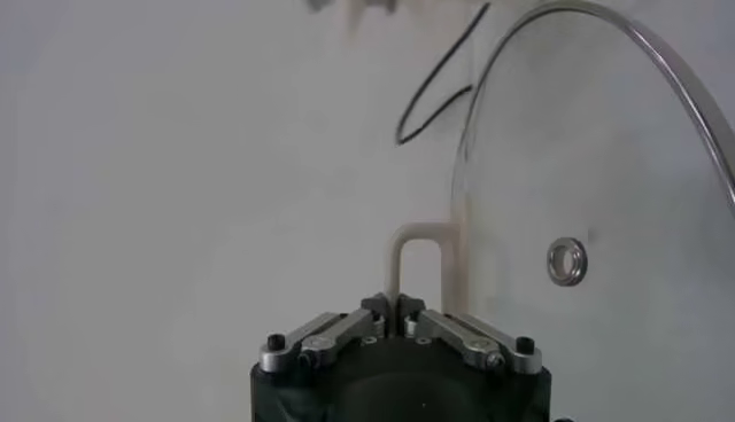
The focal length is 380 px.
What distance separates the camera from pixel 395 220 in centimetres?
55.8

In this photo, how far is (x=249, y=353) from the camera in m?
0.557

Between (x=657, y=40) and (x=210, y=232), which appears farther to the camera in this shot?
(x=210, y=232)

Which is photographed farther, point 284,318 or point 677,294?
point 284,318

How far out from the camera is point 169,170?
55.5 cm

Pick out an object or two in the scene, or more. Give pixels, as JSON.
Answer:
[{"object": "small steel vent ring", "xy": [566, 258]}]

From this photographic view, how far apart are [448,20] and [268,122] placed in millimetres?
309

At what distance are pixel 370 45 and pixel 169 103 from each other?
0.311 meters

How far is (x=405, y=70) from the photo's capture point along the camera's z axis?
0.560 metres

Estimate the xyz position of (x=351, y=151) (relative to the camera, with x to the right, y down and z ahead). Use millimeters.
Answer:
(-26, -89, 559)

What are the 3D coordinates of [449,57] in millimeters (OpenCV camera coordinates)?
(119, -230, 560)

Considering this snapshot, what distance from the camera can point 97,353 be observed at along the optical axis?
0.559 m

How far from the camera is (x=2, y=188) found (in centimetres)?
56.3

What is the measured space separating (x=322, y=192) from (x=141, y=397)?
0.409 m

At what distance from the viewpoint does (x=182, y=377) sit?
55.8 cm

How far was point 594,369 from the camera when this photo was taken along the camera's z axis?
0.981 ft

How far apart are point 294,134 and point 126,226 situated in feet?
0.932

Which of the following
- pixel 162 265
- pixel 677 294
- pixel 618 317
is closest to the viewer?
pixel 677 294
